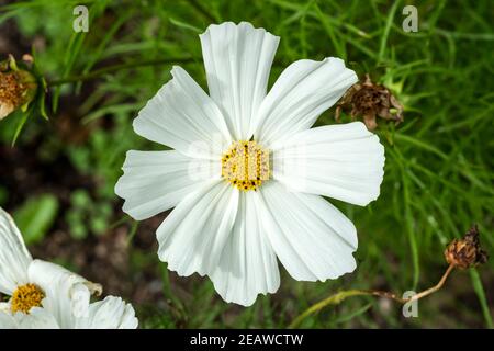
The estimate for the length of the white petal fragment near column 238, row 71 is three centimetres.
From the green stem near column 118, row 68 to the white petal fragment near column 238, row 71 it is five centimetres.
The real-world width of the cosmos bipinnatus plant near column 251, row 167 is close to seven centimetres.
The estimated width of the withered flower near column 370, row 103 is two centimetres.
From the withered flower near column 370, row 103 to the yellow stamen cluster near column 245, row 165 it is four centimetres.
